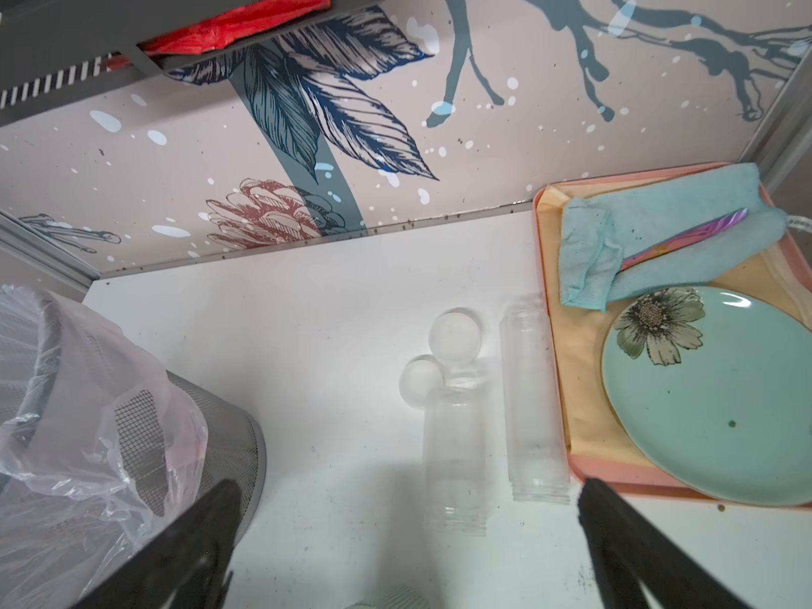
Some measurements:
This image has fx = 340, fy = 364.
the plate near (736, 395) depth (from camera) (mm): 330
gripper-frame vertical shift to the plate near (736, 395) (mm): down 136
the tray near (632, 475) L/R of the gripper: right
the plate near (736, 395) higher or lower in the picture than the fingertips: higher
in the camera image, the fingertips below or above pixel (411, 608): above
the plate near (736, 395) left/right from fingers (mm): right 317
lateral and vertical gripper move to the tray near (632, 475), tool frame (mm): right 214, down 198
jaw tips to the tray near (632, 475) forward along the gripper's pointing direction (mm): 163
